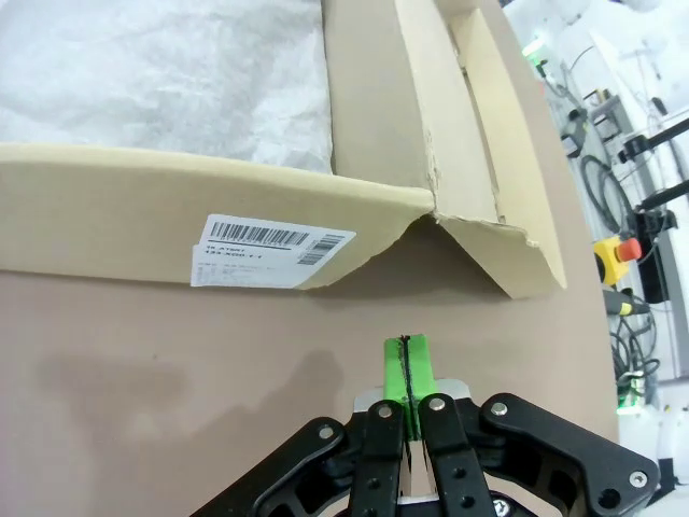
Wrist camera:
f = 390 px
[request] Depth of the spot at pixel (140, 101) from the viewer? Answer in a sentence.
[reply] Its depth is about 12 cm.
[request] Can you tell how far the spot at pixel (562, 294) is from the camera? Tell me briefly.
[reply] Depth: 34 cm.
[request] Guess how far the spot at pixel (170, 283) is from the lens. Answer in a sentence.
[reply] I'd say 19 cm.
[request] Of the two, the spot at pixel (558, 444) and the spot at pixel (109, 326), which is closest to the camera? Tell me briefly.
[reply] The spot at pixel (558, 444), by the look of it.
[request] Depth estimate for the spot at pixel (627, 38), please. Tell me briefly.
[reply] 84 cm or so.
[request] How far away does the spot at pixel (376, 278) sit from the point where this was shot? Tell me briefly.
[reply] About 25 cm.
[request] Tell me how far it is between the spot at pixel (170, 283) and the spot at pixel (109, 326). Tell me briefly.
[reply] Looks like 4 cm.
